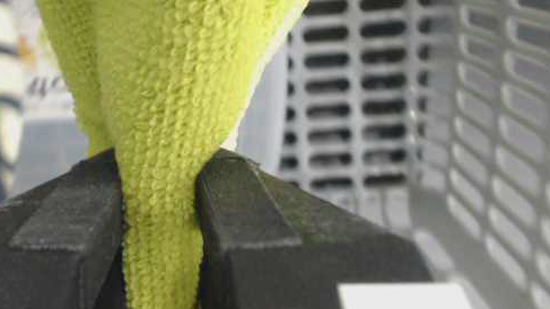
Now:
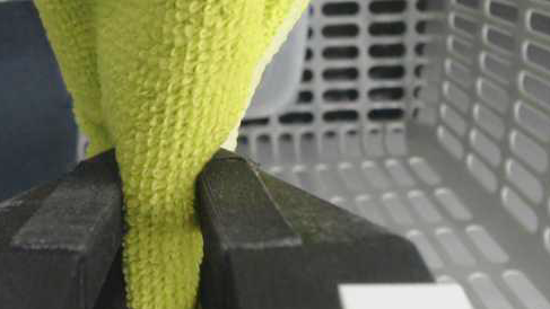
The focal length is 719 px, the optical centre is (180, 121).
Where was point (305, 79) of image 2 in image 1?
[288, 142]
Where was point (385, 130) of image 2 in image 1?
[384, 198]
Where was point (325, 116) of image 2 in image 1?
[313, 184]
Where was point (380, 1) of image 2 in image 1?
[372, 49]
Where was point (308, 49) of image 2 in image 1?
[290, 106]
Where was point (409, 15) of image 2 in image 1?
[408, 64]
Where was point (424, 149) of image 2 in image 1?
[431, 224]
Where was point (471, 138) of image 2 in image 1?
[490, 218]
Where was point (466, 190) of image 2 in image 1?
[487, 283]
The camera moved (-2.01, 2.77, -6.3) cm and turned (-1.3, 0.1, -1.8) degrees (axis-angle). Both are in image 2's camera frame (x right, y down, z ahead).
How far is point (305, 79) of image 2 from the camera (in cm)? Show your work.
In image 1: (288, 142)
Lens distortion: small
With the camera's turn undone = (288, 142) rotated by (1.3, -0.1, 1.8) degrees = (286, 129)
Disparity in y = 129 − 79 = 50 px
Pixels from centre = 129 − 121 = 8 px
Depth = (focal length × move down − pixels from centre × move ahead) ÷ disparity = (719 × 2.77 − 8 × (-6.3)) ÷ 50 = (1991.63 − (-50.4)) ÷ 50 = 2042.03 ÷ 50 = 40.8 cm
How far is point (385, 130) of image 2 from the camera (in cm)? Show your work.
In image 1: (384, 198)
Lens distortion: small
With the camera's turn undone = (384, 198) rotated by (1.3, -0.1, 1.8) degrees = (380, 188)
Disparity in y = 188 − 130 = 58 px
Pixels from centre = 188 − 121 = 67 px
Depth = (focal length × move down − pixels from centre × move ahead) ÷ disparity = (719 × 2.77 − 67 × (-6.3)) ÷ 58 = (1991.63 − (-422.1)) ÷ 58 = 2413.73 ÷ 58 = 41.6 cm
